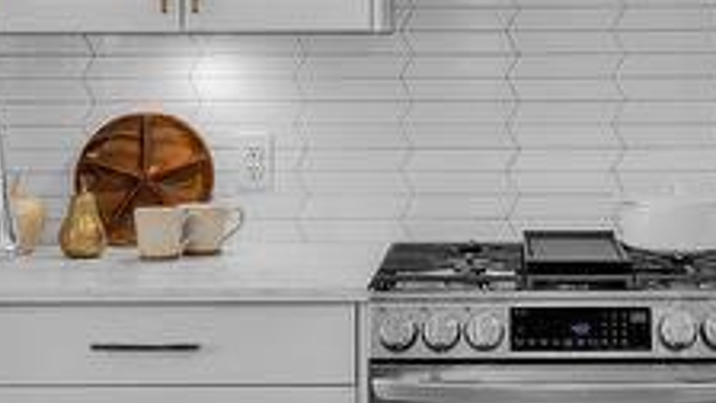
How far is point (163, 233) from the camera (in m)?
3.207
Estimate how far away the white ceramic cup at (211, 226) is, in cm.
330.5
